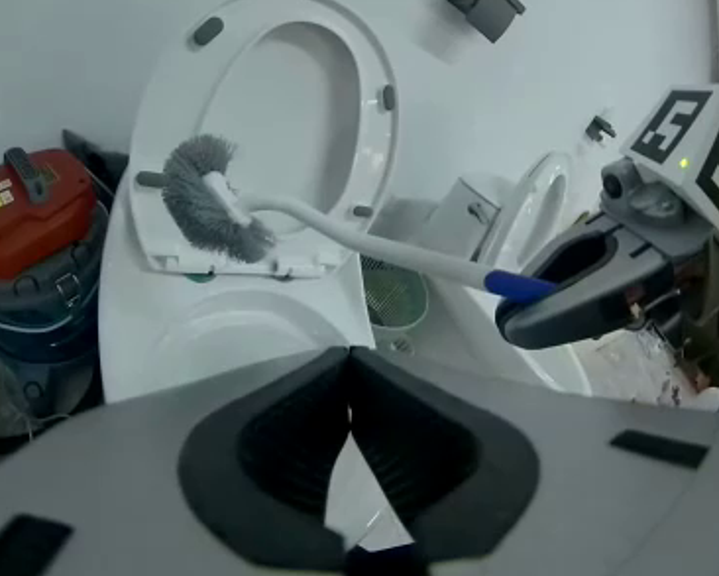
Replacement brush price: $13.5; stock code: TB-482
<question>I need the actual distance from the toilet bowl @ (228,343) to the surface at (215,48), not the on-screen one. In cm, please.</question>
<answer>Around 45.7cm.</answer>
<question>How far back from the lens is the surface at (584,46)? In cm, please.</question>
<answer>Around 74.5cm.</answer>
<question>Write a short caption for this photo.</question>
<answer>Robot gripper wielding a brush in a bathroom</answer>
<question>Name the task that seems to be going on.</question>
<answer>cleaning a toilet</answer>
<question>Checking: how far is the surface at (81,301) from my camera right now? In cm, please.</question>
<answer>Around 42.2cm.</answer>
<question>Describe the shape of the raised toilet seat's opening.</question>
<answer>The opening is a rounded oval.</answer>
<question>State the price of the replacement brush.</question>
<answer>$13.5</answer>
<question>In this picture, how far from the camera is the toilet bowl @ (228,343)? In cm, please.</question>
<answer>Around 50.6cm.</answer>
